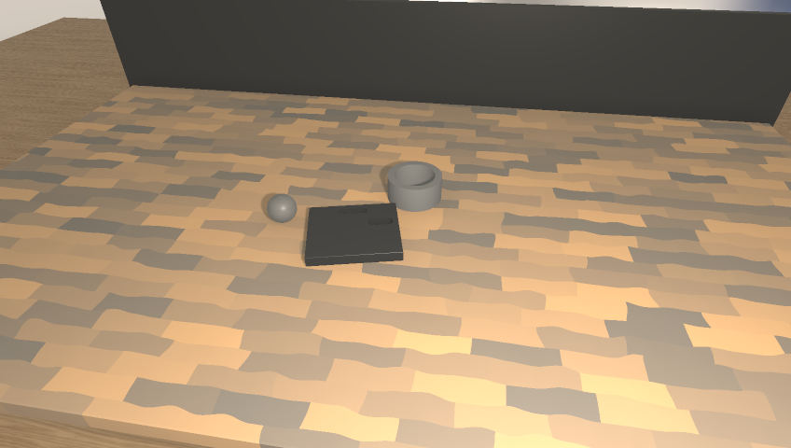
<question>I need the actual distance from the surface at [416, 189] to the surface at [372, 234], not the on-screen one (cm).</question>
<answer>12.3 cm</answer>
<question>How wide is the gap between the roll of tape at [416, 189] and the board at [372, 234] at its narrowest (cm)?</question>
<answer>0.8 cm</answer>
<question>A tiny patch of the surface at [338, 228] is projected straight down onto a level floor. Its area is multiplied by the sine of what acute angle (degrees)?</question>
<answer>90°</answer>
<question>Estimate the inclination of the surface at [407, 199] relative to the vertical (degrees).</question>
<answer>0°</answer>
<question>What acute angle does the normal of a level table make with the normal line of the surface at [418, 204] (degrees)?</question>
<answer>90°</answer>
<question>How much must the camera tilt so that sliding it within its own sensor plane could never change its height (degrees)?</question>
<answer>53°</answer>
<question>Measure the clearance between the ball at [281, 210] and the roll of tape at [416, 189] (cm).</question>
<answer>17.1 cm</answer>
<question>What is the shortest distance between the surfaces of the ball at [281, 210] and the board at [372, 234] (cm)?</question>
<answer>2.1 cm</answer>
